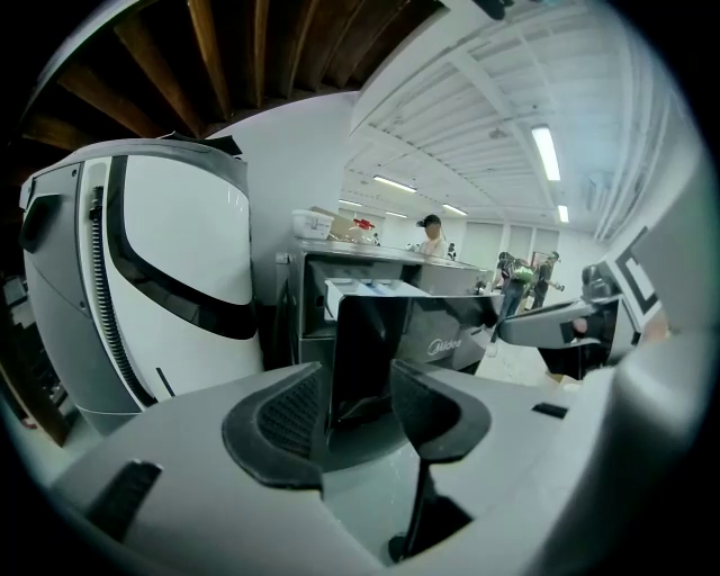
**Question:** How far is the drawer near 366,338 from where the picture was taken in m? Number only.
**Answer:** 0.11

**Question:** please estimate depth for the spot at pixel 435,143
Report lengths in m. Number only.
**Answer:** 2.16

**Question:** How far is the drawer near 366,338 away from the spot at pixel 356,163 in m? Number only.
**Answer:** 4.33

**Question:** Which is nearer in depth, the spot at pixel 377,187 or the spot at pixel 259,226?
**Answer:** spot at pixel 259,226

**Question:** How far is the spot at pixel 407,141 from me, looking through this camera in m? Number only.
**Answer:** 2.28

**Question:** Is the spot at pixel 448,159 or is the spot at pixel 356,163 the farther one from the camera?
**Answer:** spot at pixel 356,163

**Question:** Depth estimate for the spot at pixel 451,381, please. Report lengths in m. Number only.
**Answer:** 0.07

